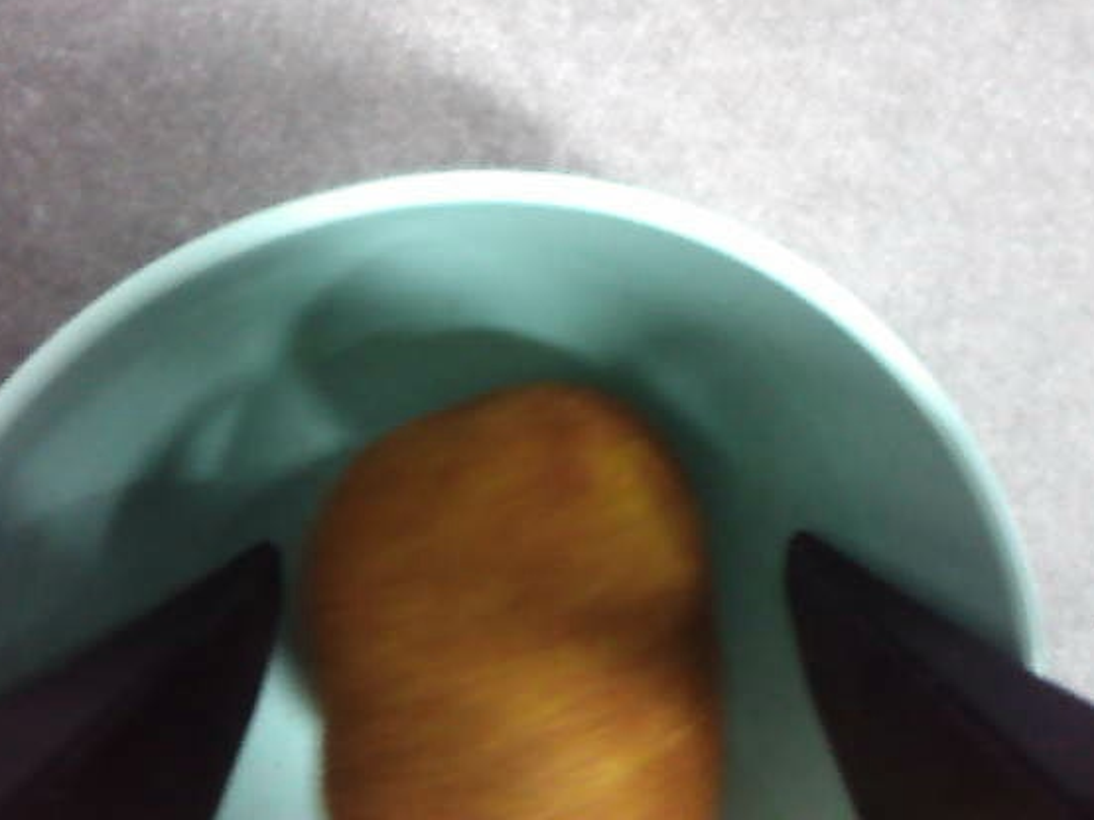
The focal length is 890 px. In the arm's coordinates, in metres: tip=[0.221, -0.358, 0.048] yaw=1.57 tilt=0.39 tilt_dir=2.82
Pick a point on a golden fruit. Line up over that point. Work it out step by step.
Golden fruit: at (519, 606)
Spot straight below the gripper: (544, 563)
Error right in the picture ~ -0.006 m
Error up in the picture ~ 0.000 m
Picture right, in the arm's axes = (cos(yaw), sin(yaw)) = (cos(1.57), sin(1.57)) = (0.001, 1.000)
Picture up, in the arm's axes = (-sin(yaw), cos(yaw)) = (-1.000, 0.001)
Move = error right * picture right + error up * picture up = -0.006 * (0.001, 1.000) + 0.000 * (-1.000, 0.001) = (0.000, -0.006) m
Goal = tip + move = (0.221, -0.358) + (0.000, -0.006) = (0.221, -0.364) m
Length of the move = sqrt(0.000**2 + (-0.006)**2) = 0.006 m
Lined up to begin with (within 0.02 m)? 0.006 < 0.02, so yes
